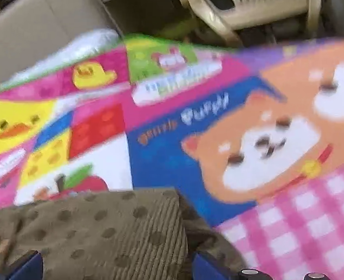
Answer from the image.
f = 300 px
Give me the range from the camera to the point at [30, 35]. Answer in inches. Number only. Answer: 50.2
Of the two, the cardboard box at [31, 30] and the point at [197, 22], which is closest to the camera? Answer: point at [197, 22]
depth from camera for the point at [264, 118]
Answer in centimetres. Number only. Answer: 30.5
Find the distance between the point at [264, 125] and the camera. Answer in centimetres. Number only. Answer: 29.8
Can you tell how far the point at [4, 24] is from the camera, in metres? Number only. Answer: 1.246
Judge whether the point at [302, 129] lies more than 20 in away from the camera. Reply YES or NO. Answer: NO.
